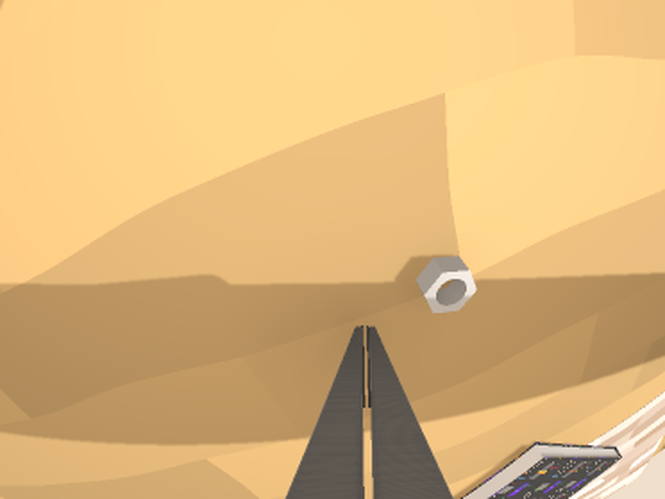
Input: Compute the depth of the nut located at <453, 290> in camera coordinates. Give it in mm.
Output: About 128mm.
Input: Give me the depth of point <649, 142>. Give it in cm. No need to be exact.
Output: About 11cm.
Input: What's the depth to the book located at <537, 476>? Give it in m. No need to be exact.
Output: About 0.22m.
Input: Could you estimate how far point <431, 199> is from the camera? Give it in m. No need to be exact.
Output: About 0.11m.
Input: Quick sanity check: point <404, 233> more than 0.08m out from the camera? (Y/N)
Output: Y.
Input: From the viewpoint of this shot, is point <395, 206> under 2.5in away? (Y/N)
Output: N.
